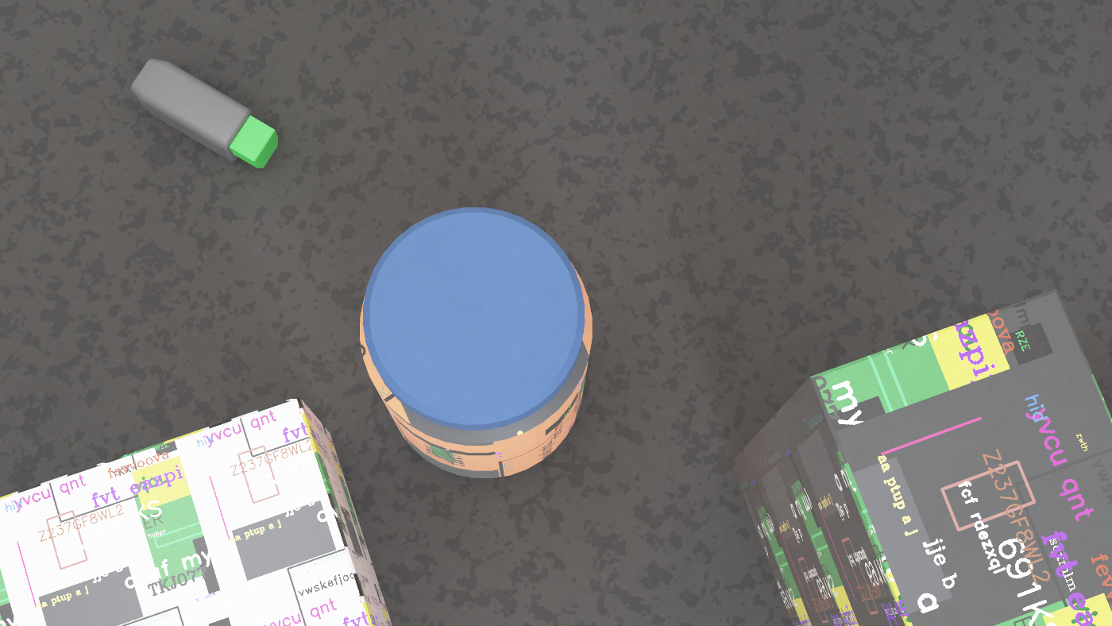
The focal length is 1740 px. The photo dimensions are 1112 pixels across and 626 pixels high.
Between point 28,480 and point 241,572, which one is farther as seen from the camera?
point 28,480

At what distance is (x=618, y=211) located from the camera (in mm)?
587

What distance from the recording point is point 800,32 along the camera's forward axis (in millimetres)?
601

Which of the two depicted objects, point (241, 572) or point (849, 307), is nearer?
point (241, 572)

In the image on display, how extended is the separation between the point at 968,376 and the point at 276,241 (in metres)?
0.263

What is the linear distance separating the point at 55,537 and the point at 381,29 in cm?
21.2

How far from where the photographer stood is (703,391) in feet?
1.886

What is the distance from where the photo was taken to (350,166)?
23.19 inches

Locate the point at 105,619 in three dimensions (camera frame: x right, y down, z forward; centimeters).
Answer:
(-12.5, 8.5, 48.1)

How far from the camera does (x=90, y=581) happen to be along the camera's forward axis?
483 millimetres

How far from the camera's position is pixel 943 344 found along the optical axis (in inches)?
16.01

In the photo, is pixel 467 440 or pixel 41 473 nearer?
pixel 467 440

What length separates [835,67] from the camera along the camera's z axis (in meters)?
0.598

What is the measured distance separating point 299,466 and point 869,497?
17.1 cm

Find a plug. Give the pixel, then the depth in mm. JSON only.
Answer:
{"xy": [203, 113], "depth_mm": 573}

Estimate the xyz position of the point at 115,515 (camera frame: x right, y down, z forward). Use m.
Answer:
(-0.123, 0.057, 0.487)

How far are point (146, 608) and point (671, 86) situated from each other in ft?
0.815

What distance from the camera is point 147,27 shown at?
1.963ft
